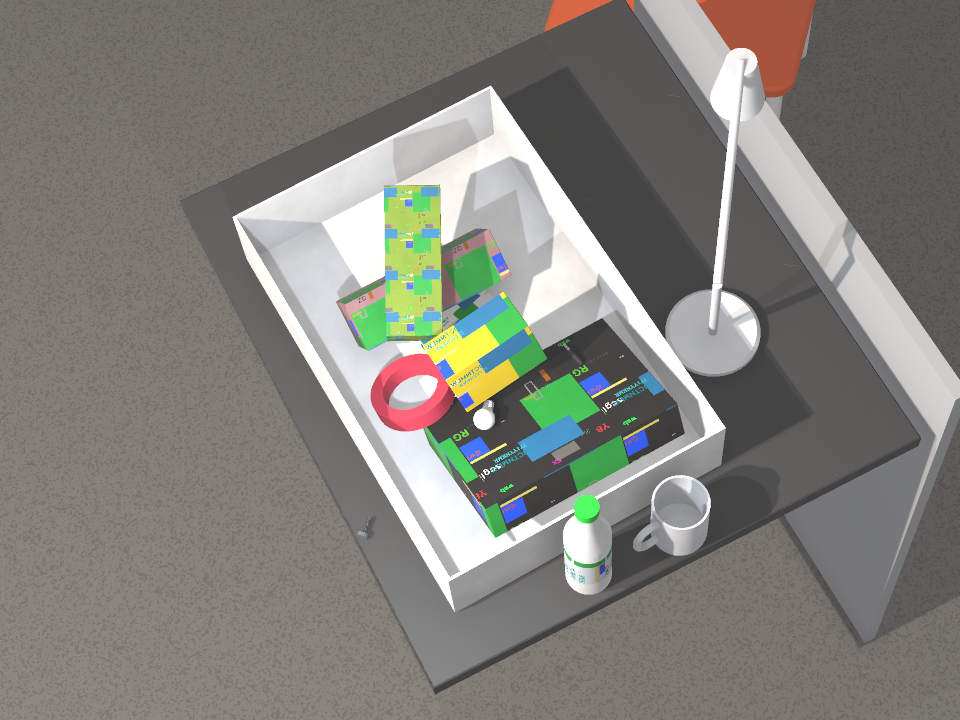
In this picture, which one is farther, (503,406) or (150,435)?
(150,435)

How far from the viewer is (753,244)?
9.116 ft

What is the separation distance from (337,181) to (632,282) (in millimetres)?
428

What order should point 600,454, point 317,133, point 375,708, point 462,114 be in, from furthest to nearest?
1. point 317,133
2. point 375,708
3. point 462,114
4. point 600,454

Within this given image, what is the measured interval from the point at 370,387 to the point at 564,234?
13.62 inches

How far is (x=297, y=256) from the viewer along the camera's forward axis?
2809 millimetres

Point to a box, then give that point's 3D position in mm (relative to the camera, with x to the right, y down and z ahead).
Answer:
(485, 351), at (7, -11, 2525)

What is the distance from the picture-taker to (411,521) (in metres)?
2.516

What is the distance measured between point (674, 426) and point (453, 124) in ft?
1.816

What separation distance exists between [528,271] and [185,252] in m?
1.251

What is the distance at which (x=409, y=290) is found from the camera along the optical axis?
261.4 centimetres

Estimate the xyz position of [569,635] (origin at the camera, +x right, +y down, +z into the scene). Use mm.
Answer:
(155, 476, 3481)

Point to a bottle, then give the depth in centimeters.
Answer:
(587, 548), 243.7 centimeters

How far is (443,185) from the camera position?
2.845m

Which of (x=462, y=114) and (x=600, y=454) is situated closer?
(x=600, y=454)

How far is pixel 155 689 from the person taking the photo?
3482mm

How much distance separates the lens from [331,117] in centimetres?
396.8

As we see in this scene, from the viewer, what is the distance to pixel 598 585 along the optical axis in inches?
100.35

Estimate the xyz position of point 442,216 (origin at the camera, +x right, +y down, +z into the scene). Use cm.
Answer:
(-5.3, -20.1, 282.3)
